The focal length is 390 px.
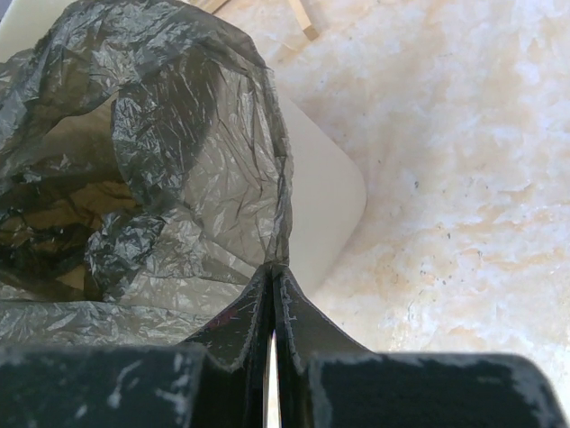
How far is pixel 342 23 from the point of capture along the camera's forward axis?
1.422 ft

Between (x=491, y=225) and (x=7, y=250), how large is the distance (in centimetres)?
37.0

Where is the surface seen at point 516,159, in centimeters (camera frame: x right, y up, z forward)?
(20.1, 4.7, 33.6)

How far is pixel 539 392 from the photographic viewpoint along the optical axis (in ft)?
0.102

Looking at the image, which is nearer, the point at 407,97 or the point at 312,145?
the point at 312,145

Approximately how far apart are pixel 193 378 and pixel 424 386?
0.019 meters

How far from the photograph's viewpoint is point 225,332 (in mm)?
83

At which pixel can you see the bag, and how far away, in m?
(100,177), 0.256 m

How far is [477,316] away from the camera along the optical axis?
1.093ft

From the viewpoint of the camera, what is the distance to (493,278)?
1.087 ft

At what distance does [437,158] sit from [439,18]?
0.466 ft

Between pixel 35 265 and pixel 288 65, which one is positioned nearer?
pixel 35 265

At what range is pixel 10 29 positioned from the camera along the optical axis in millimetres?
253

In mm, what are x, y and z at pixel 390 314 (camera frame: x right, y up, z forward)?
(100, -95, 368)

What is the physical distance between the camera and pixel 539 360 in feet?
1.012

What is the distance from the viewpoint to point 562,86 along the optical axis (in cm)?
32.6

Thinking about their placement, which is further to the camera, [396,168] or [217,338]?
[396,168]

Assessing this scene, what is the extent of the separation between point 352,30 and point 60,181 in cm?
33.5
